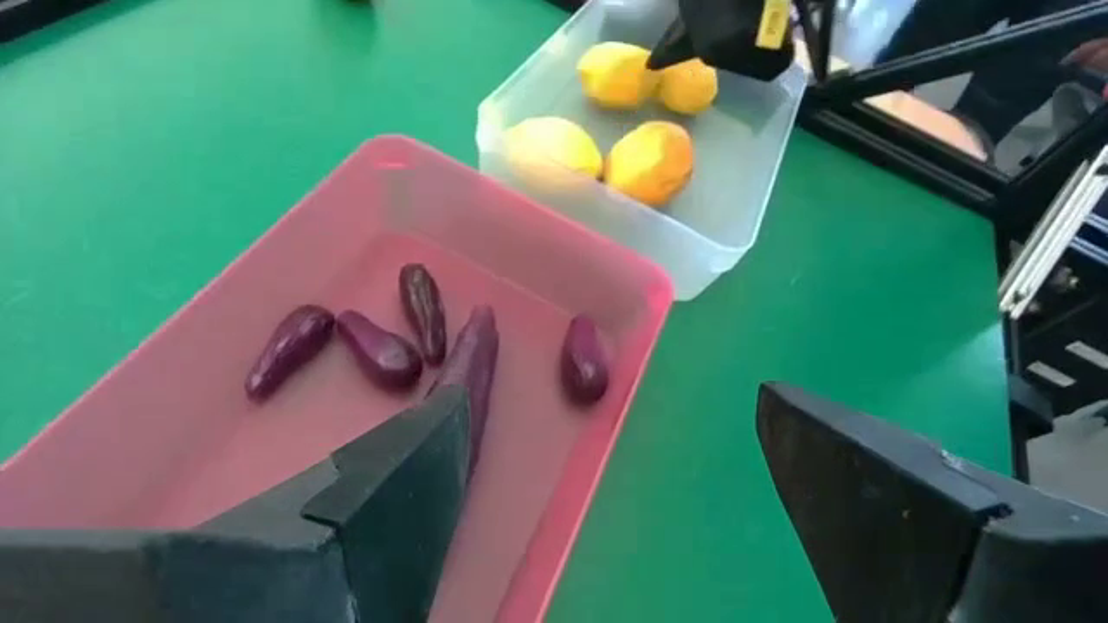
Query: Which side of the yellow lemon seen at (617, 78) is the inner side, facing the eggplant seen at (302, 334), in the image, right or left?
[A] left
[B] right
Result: [A]
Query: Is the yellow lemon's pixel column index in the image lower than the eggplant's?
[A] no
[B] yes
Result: [A]
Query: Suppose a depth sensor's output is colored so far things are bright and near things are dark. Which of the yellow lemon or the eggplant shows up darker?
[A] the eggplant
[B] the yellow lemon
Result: [A]
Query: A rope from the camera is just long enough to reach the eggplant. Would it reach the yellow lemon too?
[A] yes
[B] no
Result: [B]
